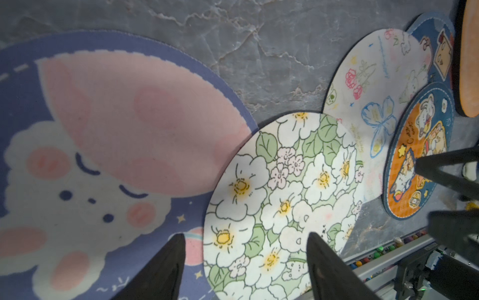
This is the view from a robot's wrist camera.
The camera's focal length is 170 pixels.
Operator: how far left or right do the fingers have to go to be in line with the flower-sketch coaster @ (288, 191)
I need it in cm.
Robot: 4.3 cm to the right
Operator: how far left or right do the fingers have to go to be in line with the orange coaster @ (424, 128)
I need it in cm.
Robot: 23.9 cm to the right
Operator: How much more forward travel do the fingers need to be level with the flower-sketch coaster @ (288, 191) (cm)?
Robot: Approximately 5.6 cm
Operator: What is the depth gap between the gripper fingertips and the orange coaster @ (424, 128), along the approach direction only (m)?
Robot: Approximately 0.142 m
